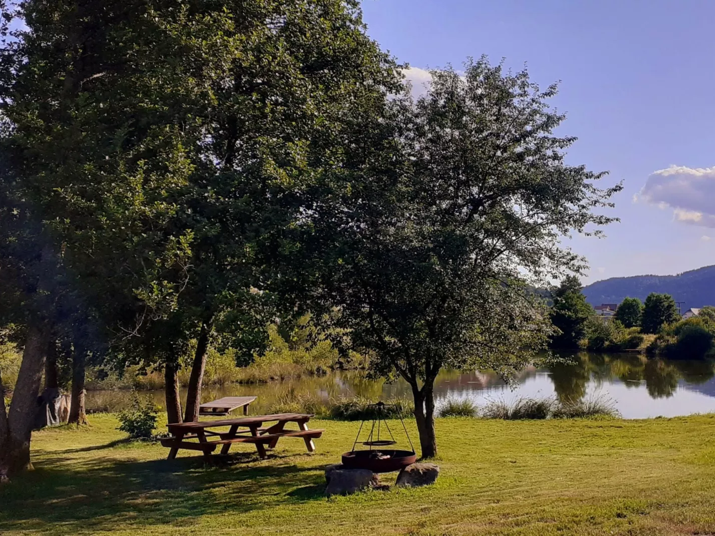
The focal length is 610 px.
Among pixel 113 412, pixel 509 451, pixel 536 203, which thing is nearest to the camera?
pixel 536 203

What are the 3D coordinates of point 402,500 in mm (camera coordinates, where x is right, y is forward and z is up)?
(533, 7153, -2745)

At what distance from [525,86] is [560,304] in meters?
3.81

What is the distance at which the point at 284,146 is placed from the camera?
29.8 ft

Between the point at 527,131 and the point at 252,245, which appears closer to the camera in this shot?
the point at 252,245

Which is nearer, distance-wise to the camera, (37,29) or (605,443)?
(37,29)

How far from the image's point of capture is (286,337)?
860 centimetres

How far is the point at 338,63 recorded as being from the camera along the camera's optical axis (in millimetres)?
10565

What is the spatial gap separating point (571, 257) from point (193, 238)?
607 cm

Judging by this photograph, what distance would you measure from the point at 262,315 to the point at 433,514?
12.1 feet

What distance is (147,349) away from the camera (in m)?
8.56

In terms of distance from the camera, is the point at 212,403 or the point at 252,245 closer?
the point at 252,245

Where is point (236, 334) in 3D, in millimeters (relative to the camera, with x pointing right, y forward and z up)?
(-1589, 7969, -877)

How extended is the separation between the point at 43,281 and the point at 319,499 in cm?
481

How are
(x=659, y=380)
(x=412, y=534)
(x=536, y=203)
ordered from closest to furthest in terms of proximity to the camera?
(x=412, y=534) → (x=536, y=203) → (x=659, y=380)

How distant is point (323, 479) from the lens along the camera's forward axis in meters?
8.85

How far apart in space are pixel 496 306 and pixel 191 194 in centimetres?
478

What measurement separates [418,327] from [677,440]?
21.9ft

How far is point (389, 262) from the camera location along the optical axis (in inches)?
334

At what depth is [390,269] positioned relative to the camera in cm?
845

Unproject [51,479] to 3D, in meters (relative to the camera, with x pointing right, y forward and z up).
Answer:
(-4.46, 8.89, -3.08)

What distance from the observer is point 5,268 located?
10348 millimetres

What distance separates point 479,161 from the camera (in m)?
9.41
